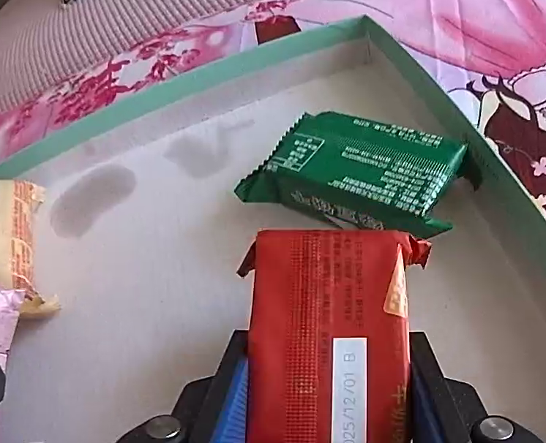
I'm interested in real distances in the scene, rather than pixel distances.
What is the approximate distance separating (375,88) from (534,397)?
163 millimetres

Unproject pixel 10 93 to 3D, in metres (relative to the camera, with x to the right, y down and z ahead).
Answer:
(-0.260, -0.124, 0.374)

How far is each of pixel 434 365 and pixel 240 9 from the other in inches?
11.74

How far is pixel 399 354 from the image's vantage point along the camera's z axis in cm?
9.9

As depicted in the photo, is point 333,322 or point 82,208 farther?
point 82,208

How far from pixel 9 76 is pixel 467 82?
1.386ft

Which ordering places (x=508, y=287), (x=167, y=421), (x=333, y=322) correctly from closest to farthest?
(x=167, y=421) < (x=333, y=322) < (x=508, y=287)

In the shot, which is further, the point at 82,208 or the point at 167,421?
the point at 82,208

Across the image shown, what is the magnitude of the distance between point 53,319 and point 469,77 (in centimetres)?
23.8

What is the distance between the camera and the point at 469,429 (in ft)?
0.247

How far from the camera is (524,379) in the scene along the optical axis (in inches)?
4.70

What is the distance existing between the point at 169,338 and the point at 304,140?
0.304ft

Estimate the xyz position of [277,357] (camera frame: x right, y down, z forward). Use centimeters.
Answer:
(0.1, 3.3, 10.5)

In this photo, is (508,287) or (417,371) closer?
(417,371)

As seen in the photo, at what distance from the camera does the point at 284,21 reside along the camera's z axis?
0.921ft

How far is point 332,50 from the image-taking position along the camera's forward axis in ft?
0.748

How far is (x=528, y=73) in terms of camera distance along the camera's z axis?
0.200 metres

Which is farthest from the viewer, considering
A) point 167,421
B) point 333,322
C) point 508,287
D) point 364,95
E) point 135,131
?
point 135,131

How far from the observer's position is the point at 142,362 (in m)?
0.163

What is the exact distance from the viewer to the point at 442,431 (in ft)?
0.242

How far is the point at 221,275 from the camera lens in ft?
0.583

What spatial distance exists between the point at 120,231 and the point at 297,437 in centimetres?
14.5

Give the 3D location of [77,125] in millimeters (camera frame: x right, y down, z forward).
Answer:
(-111, -53, 232)
